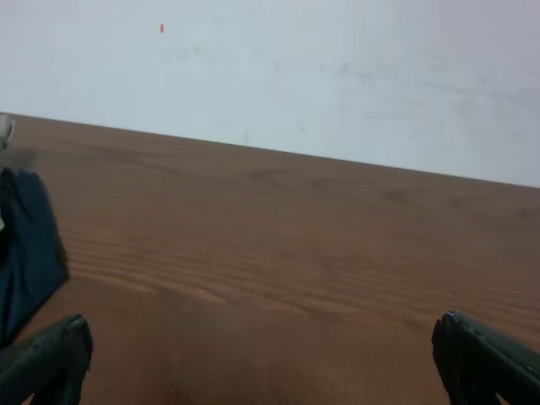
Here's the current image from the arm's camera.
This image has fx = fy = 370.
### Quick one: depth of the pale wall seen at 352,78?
The depth is 0.550 m.

